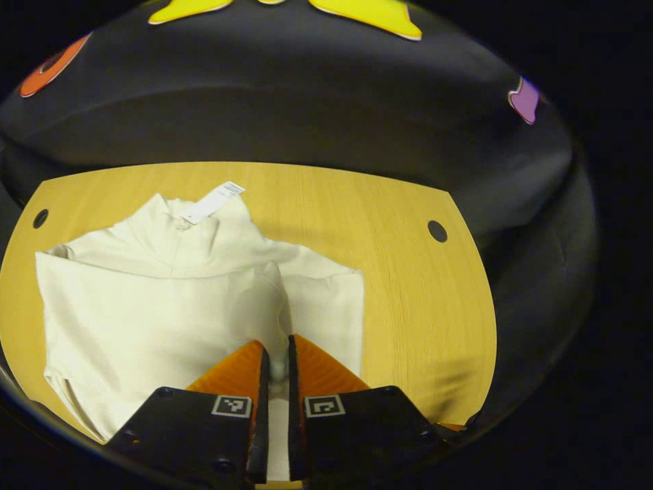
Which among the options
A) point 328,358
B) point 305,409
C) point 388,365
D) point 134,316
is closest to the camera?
point 305,409

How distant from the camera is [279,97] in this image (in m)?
0.22

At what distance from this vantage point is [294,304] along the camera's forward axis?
0.21 metres

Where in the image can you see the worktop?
(421, 299)

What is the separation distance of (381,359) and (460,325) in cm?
15.6

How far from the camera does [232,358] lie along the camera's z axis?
9.9cm

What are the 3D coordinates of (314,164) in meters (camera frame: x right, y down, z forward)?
(-0.016, -0.157, 0.351)

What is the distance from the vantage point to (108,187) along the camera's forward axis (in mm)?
238

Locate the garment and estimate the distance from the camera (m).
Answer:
[176, 299], 0.185 m

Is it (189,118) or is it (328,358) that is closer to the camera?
(328,358)

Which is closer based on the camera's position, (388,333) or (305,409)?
(305,409)

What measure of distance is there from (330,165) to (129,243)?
13.61 inches

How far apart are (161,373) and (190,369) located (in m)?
0.04

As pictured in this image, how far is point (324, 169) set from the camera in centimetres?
36.4

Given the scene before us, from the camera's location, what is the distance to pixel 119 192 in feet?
0.79

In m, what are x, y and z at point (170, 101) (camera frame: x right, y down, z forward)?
(-0.188, -0.222, 0.167)

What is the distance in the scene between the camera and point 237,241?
0.24 meters

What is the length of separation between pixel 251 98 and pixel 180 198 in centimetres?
19.4

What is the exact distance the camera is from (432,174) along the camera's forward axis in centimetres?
40.8
